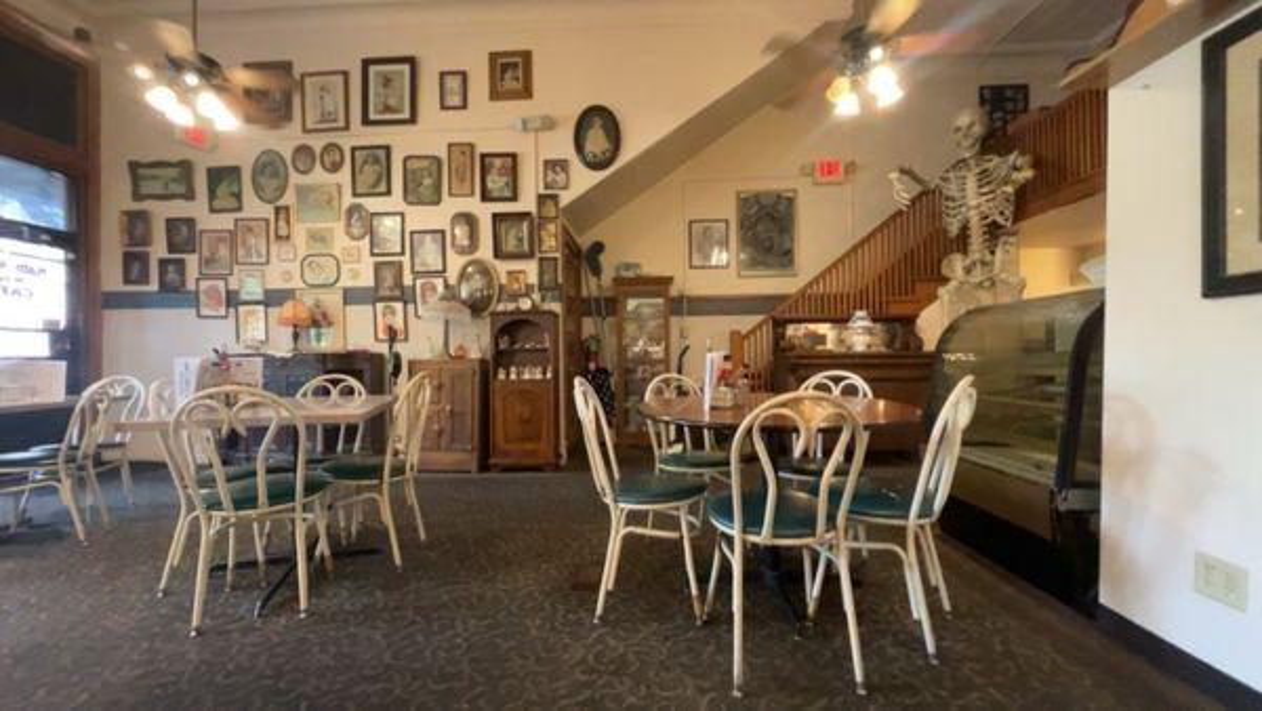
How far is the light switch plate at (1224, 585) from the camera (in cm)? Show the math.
Edges: (1193, 570), (1248, 592)
Physical span ≈ 18.9 cm
Apparent span = √((1248 - 1193)² + (592 - 570)²) = 59 px
Focal length ≈ 540 px
Distance from the camera = focal length · physical span / apparent span = 540 · 18.9 / 59 = 173.0 cm
